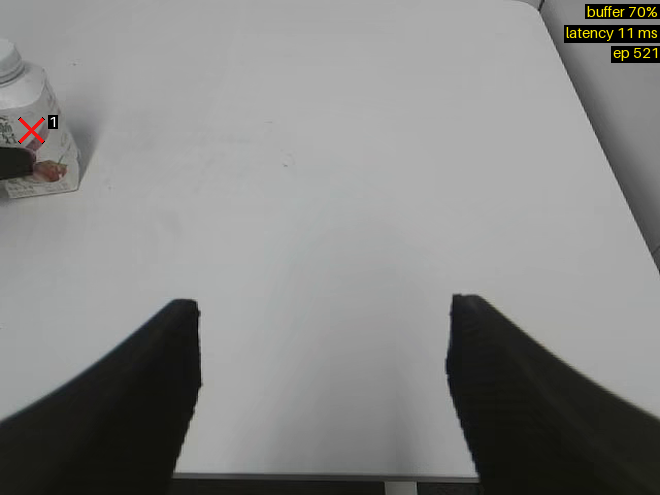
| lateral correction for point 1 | Left 23.0 centimeters |
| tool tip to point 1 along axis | 30.9 centimeters |
